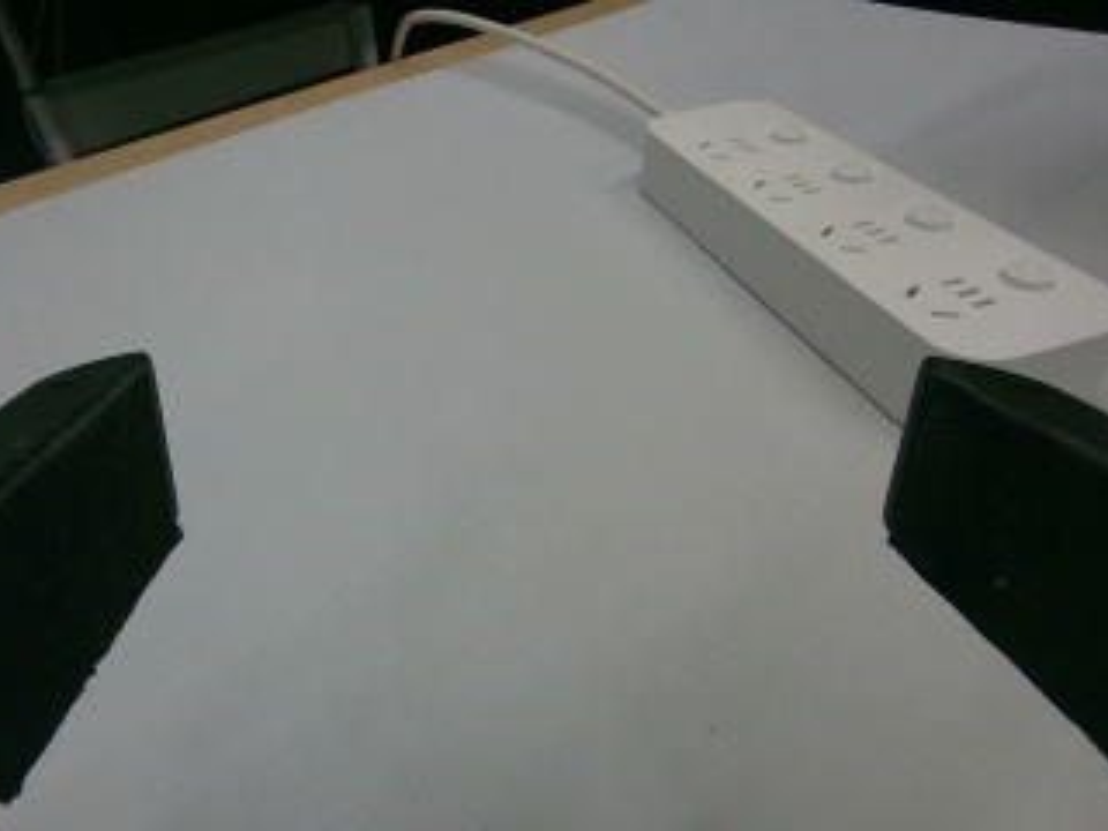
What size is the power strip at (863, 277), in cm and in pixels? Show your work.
Actual size ≈ 19.8 cm
Edge pixels: (645, 157), (1082, 397)
Apparent size = √((1082 − 645)² + (397 − 157)²) = 499 px
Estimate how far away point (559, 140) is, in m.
0.427
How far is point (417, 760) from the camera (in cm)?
16.9
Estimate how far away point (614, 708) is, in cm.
17.4
